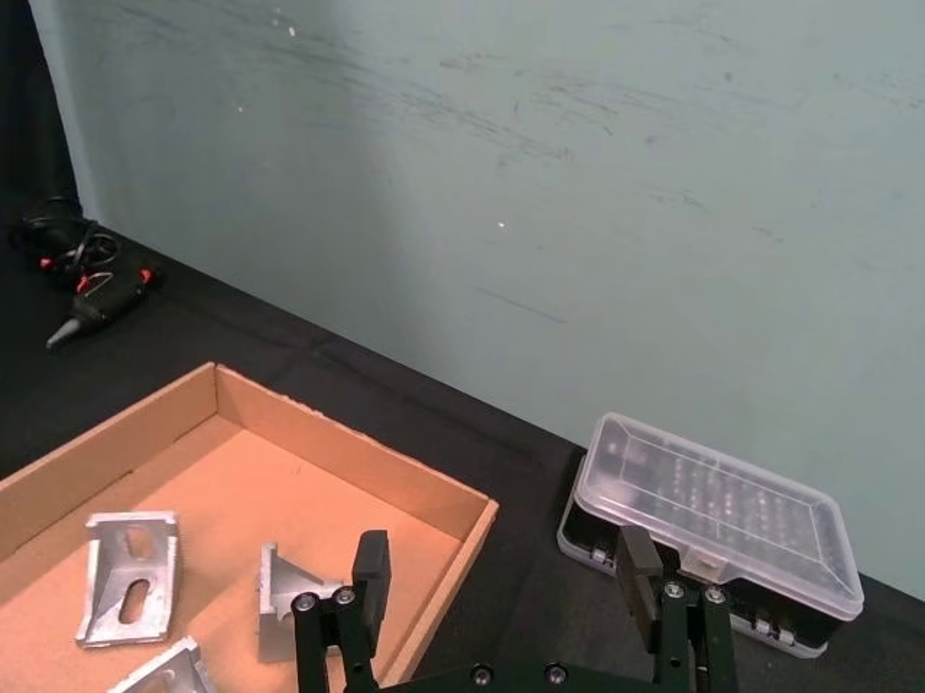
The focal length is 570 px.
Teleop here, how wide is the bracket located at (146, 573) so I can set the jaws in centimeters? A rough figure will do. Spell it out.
Four centimetres.
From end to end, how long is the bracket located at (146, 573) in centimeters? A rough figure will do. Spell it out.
Six centimetres.
